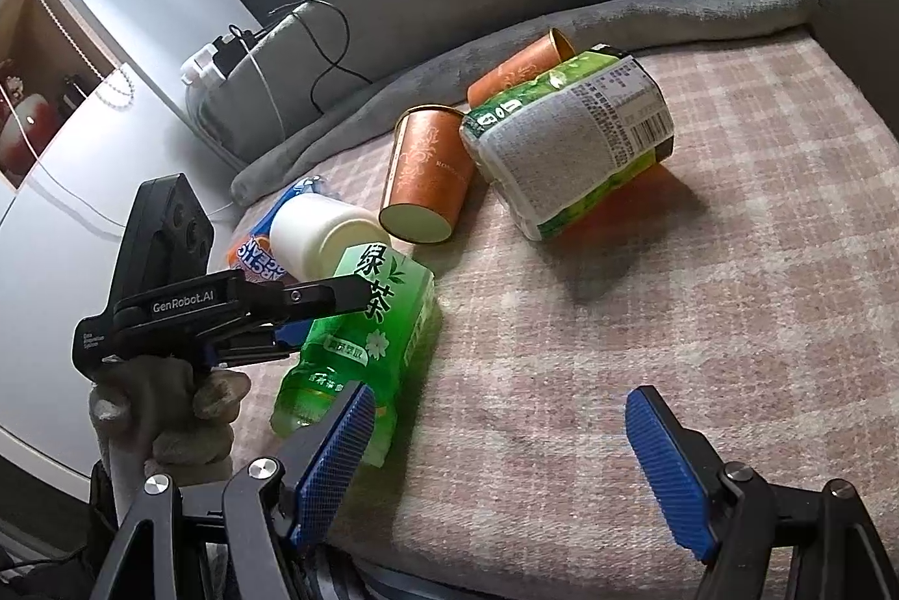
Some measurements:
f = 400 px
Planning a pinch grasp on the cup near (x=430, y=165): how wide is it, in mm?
56 millimetres
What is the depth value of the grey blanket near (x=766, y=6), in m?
0.215 metres
